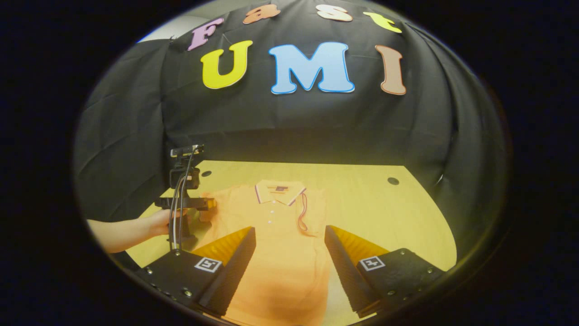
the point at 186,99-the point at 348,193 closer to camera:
The point at 348,193.
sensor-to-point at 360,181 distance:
50.1 centimeters.
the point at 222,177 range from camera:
56.8 centimeters.
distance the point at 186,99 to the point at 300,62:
66.4 centimeters.
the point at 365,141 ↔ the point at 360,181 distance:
22.2 centimeters.
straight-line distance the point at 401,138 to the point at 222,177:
85.0 centimeters.
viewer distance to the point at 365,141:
58.3 centimeters.
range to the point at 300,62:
46.8 centimeters.
